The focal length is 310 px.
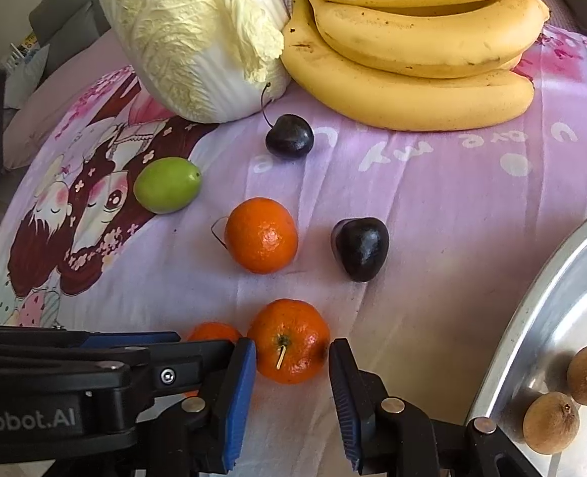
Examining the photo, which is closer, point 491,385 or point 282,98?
point 491,385

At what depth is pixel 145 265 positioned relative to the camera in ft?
0.621

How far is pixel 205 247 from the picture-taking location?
0.177 metres

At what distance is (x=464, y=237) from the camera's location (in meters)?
0.128

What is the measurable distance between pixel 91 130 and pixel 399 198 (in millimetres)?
368

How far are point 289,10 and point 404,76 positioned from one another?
84mm

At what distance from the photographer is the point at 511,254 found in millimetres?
116

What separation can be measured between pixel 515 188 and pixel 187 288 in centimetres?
18.7

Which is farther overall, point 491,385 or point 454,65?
point 454,65

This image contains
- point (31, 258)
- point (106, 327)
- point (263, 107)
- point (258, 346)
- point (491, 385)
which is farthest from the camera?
point (31, 258)

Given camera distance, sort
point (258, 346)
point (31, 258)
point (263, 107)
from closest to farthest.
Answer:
point (258, 346) < point (263, 107) < point (31, 258)

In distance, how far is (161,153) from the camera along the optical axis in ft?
0.776

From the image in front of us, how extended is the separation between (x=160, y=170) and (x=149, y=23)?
0.308 ft

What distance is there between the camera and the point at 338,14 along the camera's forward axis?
0.137 meters

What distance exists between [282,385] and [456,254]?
9.9 cm

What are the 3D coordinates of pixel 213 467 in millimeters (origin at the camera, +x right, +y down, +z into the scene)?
(-19, 55, 58)

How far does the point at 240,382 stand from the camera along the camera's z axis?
0.086m

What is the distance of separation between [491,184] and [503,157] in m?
0.023

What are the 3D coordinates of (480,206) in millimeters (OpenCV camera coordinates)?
(91, -17, 132)

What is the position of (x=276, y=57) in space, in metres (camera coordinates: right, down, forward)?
(-0.007, -0.086, 0.130)

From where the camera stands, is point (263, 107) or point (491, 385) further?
point (263, 107)

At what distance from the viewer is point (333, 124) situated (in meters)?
0.185

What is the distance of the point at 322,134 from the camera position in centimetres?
18.4
